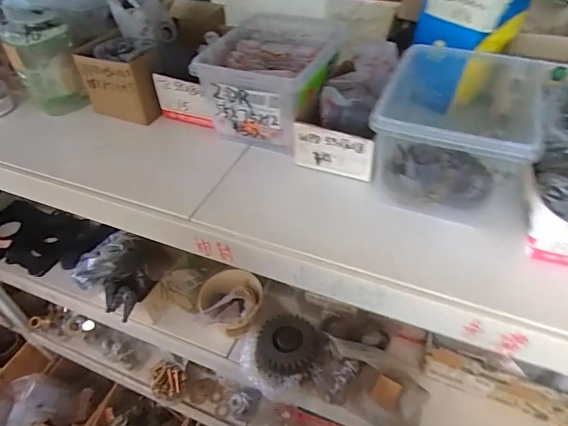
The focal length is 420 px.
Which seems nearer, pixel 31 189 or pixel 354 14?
pixel 31 189

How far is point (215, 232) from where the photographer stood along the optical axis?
48.3 centimetres

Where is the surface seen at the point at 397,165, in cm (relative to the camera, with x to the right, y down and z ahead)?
(12.5, -5.2, 46.3)

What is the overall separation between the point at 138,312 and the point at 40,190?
0.317m

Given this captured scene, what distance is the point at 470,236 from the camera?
49.3cm

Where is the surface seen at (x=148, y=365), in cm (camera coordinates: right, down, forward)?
(-34.7, 39.0, 107.5)

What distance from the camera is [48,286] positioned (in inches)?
33.30

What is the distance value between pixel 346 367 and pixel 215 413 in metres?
0.515

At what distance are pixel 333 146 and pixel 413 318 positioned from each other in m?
0.222

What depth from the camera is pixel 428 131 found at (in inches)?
16.14

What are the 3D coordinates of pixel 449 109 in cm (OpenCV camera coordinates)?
(24.9, -15.5, 63.4)

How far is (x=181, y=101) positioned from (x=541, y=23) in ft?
2.023

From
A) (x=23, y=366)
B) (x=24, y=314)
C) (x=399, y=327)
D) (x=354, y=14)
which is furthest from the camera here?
(x=23, y=366)

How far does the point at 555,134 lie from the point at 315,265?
274mm

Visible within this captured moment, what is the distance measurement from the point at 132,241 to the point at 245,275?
0.215 m

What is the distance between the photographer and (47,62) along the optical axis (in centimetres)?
59.2

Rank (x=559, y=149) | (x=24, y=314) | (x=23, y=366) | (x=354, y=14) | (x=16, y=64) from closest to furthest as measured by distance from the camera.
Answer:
(x=559, y=149)
(x=16, y=64)
(x=354, y=14)
(x=24, y=314)
(x=23, y=366)

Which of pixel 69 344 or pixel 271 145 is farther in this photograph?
pixel 69 344

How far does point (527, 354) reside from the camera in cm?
40.4

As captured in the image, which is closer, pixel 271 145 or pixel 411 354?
pixel 271 145

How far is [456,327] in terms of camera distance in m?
0.426

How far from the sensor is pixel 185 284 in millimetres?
774

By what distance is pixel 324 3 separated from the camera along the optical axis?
1057 millimetres
